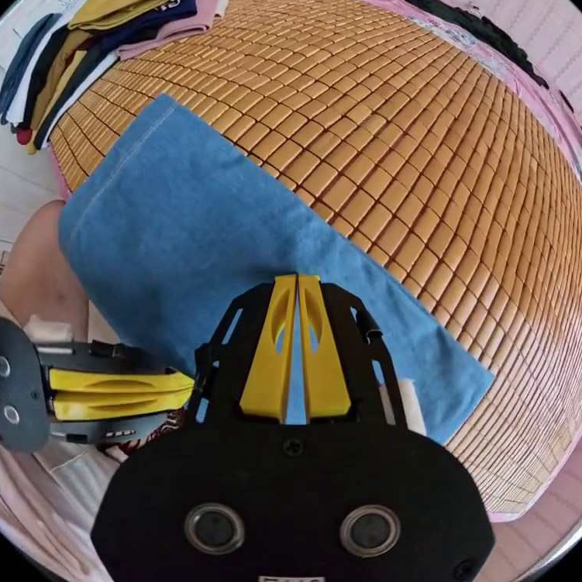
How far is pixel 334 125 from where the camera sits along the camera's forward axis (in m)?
0.205

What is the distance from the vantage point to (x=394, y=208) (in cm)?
20.2

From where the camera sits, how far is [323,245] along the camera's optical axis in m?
0.179

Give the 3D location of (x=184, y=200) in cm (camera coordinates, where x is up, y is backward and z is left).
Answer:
(8.5, -18.2, 10.2)

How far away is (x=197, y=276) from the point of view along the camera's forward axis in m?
0.186

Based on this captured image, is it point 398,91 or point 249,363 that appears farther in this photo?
point 398,91

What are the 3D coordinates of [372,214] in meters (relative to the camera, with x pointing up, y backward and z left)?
(0.077, -0.202, -0.082)

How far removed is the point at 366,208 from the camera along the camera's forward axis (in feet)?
0.661

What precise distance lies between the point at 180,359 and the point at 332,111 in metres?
0.322

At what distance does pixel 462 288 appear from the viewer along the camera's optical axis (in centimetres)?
20.0

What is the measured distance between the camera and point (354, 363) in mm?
72

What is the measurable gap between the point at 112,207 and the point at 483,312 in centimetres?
44.2

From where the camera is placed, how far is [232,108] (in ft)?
0.680

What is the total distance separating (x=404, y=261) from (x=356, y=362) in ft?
0.552

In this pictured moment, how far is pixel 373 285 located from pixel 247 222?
12.2 cm

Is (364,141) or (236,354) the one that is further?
(364,141)

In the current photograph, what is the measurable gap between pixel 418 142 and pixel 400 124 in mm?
34

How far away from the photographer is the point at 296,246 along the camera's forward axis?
17.9cm

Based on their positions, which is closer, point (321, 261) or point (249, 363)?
point (249, 363)

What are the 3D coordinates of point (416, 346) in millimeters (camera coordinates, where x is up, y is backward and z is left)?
(-53, -182, -117)

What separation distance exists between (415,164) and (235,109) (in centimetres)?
23.3
